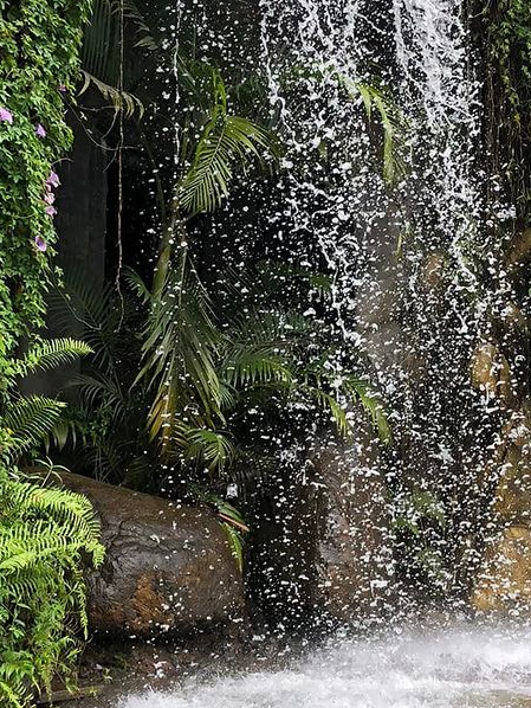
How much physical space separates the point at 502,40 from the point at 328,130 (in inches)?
74.9

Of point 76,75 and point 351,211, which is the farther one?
point 351,211

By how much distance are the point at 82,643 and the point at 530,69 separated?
5.59 m

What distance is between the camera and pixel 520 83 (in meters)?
8.98

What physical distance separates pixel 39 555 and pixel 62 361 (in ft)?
9.86

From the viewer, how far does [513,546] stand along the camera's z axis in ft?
28.8

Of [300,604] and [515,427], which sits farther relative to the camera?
[515,427]

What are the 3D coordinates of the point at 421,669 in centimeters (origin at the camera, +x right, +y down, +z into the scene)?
(95, 191, 698)

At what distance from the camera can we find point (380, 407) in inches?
318

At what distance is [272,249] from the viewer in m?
8.12

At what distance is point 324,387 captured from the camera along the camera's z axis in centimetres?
775

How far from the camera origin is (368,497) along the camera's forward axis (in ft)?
25.9

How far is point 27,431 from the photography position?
245 inches

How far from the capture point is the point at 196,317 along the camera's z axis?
24.2 feet

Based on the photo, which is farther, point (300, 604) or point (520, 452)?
point (520, 452)

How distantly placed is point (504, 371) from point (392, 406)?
1.12 m

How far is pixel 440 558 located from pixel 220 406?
2.29 meters

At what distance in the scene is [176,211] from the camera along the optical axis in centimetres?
746

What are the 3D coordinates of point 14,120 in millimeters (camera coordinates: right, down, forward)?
(-1076, -1006, 4923)

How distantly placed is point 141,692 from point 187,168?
3270mm

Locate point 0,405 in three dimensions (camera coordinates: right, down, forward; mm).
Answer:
(-1308, 252, 5720)
